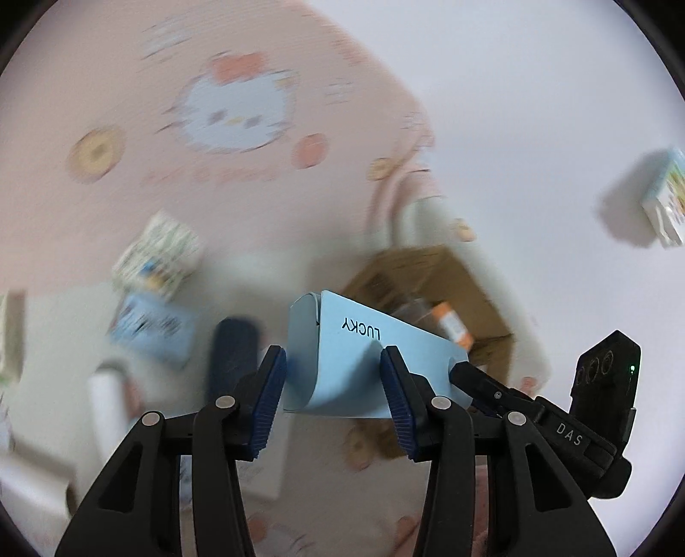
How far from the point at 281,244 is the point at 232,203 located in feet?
0.469

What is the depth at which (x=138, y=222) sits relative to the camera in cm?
27.1

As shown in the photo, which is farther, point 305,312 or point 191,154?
point 191,154

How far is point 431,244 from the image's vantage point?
546 millimetres

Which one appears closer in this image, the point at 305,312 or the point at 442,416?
the point at 442,416

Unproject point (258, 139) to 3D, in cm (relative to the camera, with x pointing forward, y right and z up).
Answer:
(33.8, -12.1, 21.9)

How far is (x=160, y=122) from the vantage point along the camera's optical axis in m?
0.215

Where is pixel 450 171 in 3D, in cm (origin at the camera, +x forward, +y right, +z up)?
(59.7, 29.0, 29.8)

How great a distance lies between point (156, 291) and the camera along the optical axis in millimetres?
253

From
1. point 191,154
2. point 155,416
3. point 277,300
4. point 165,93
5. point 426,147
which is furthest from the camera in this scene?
point 426,147

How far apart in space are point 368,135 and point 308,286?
33.9 cm

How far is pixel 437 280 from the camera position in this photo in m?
0.527

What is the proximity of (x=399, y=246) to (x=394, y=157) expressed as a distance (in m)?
0.221

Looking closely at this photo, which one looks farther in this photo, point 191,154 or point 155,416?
point 191,154

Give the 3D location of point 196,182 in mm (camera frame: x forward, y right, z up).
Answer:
(309, -199, 144)

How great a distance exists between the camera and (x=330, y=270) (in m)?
0.547

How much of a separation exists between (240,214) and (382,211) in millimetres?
340

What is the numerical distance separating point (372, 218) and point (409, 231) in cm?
10.1

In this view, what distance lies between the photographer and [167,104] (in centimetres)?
20.5

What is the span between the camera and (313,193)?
48.9 cm

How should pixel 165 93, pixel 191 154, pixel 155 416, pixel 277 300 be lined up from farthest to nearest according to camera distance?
pixel 277 300 → pixel 191 154 → pixel 165 93 → pixel 155 416

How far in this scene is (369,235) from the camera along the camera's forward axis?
2.107 ft

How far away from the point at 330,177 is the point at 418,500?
2.120 ft
